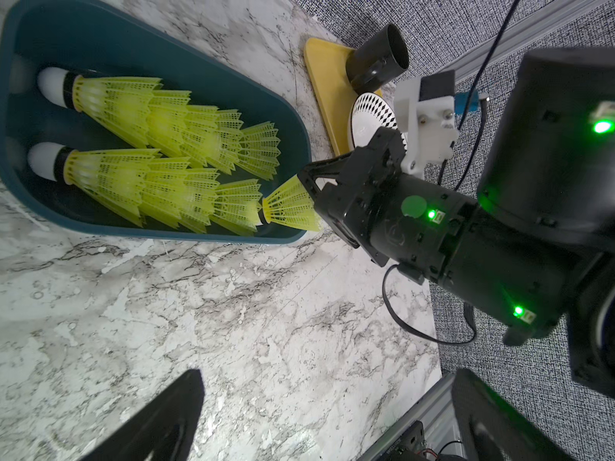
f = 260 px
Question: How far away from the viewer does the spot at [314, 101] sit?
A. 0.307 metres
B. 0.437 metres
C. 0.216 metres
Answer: B. 0.437 metres

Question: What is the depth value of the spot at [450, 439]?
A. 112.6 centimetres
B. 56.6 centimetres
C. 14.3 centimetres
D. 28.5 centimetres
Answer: B. 56.6 centimetres

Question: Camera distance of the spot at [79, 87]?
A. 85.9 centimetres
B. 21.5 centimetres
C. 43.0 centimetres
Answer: B. 21.5 centimetres

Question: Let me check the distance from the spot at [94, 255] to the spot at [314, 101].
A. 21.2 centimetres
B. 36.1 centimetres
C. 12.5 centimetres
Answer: B. 36.1 centimetres

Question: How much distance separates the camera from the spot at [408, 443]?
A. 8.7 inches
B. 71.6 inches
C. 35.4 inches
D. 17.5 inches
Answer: D. 17.5 inches

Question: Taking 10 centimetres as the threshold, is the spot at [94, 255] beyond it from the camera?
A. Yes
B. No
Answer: A. Yes

